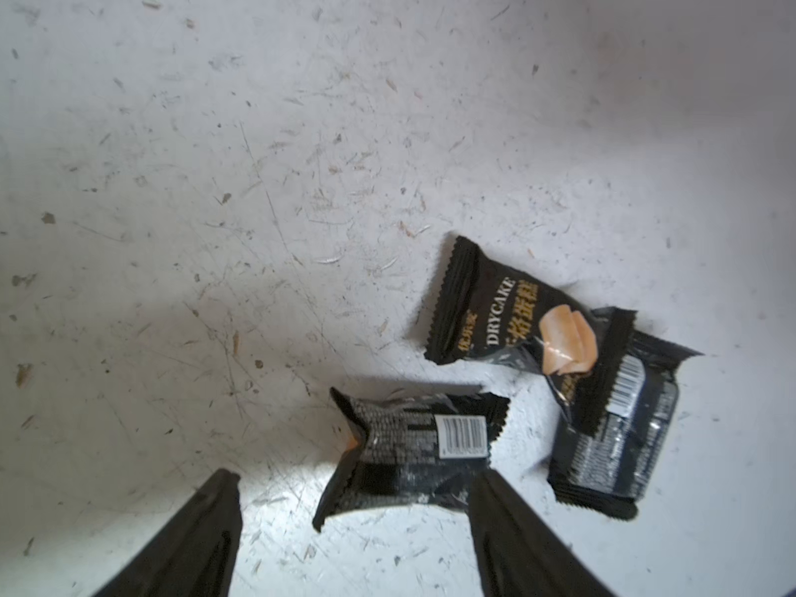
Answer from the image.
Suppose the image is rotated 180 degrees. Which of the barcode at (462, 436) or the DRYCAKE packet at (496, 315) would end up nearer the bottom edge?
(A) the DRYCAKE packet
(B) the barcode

A

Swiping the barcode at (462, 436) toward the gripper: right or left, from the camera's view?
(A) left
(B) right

A

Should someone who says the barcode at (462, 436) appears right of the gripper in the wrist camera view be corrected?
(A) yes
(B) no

B

